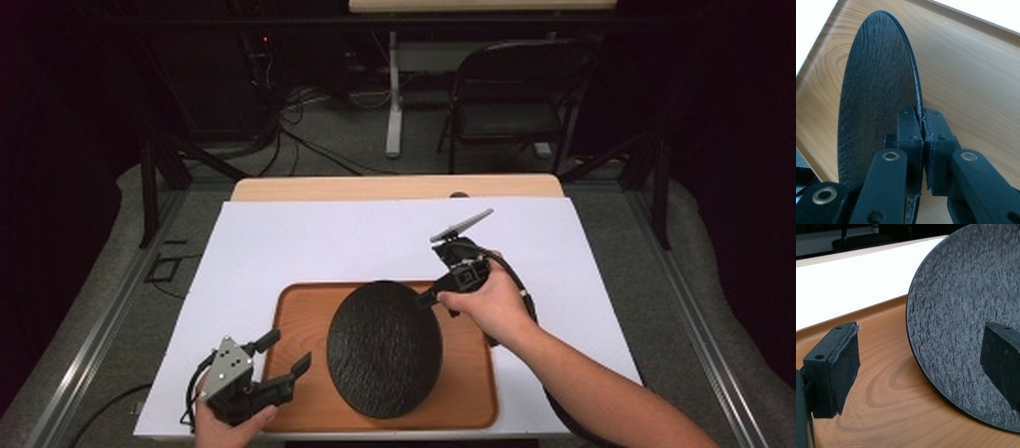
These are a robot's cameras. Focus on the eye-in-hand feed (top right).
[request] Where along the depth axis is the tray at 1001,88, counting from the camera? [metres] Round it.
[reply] 0.20 m
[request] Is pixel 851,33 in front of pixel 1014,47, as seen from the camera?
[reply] no
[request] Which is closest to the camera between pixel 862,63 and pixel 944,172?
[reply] pixel 944,172
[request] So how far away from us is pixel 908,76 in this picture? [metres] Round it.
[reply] 0.14 m
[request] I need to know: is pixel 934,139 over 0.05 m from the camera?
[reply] yes
